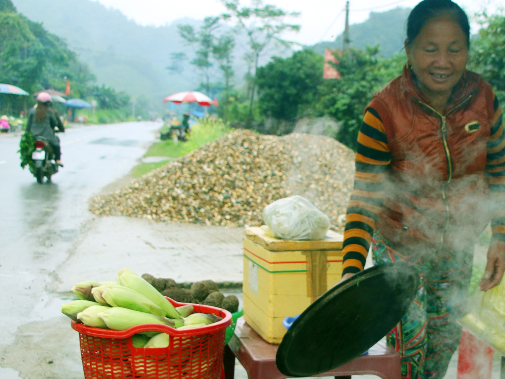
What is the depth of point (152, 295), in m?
1.976
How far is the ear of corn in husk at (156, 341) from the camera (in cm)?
173.9
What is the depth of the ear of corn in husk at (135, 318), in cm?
173.6
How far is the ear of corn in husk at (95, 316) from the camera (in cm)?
174.4
